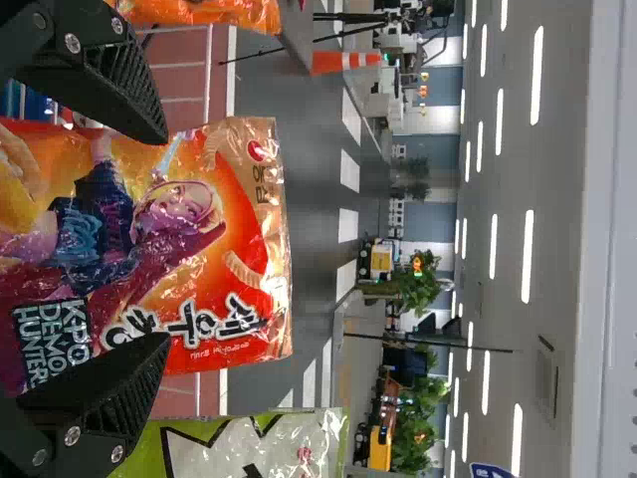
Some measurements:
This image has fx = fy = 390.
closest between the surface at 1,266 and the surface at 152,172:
the surface at 1,266
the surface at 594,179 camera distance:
22.6 cm
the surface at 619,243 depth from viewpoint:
22.4 cm
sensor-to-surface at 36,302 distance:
19.6 cm
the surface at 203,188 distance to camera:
23.4 cm
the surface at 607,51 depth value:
22.4 cm
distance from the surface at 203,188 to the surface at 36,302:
10.3 cm
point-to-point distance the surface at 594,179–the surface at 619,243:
3.9 cm
